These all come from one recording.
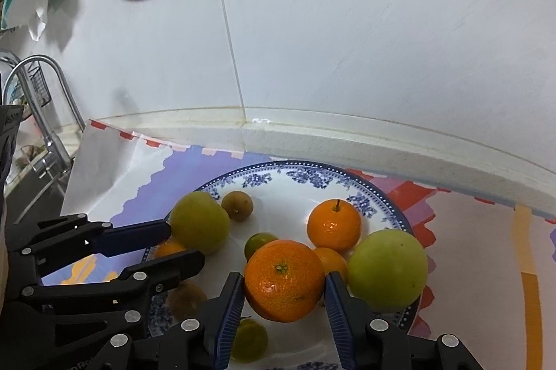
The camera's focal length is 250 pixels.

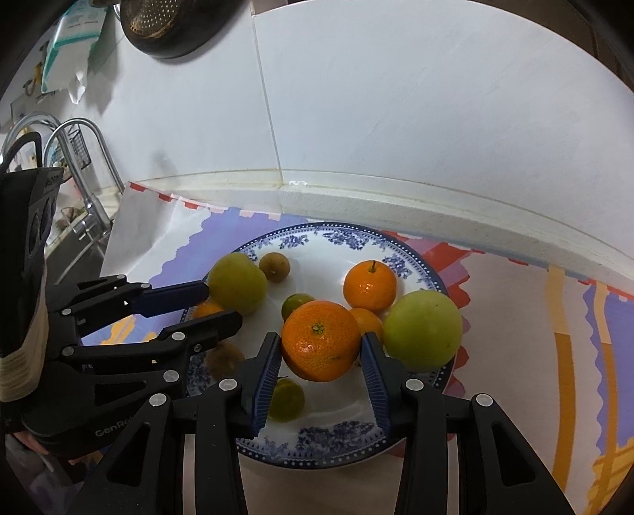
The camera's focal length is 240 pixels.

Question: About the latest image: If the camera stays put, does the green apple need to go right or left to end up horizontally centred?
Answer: left

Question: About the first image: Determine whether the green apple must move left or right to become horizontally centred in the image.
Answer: left

